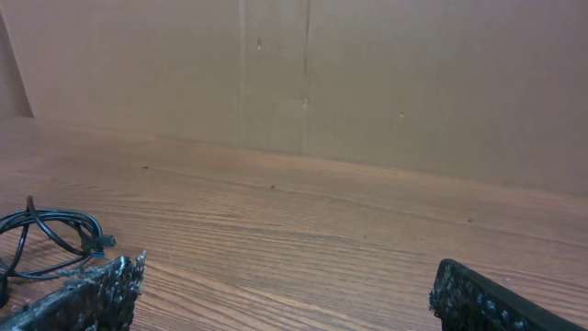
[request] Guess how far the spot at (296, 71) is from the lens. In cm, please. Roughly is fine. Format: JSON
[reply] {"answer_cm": 59}
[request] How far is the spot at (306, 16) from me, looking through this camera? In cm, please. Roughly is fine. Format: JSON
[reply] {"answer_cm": 55}
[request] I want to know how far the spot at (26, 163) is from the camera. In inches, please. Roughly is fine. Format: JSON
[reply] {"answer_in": 23}
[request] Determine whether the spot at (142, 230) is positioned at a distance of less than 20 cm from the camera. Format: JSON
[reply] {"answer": false}
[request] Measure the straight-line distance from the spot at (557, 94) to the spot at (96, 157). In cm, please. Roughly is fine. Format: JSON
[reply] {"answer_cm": 85}
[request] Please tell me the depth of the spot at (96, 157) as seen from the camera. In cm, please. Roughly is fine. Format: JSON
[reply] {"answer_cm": 62}
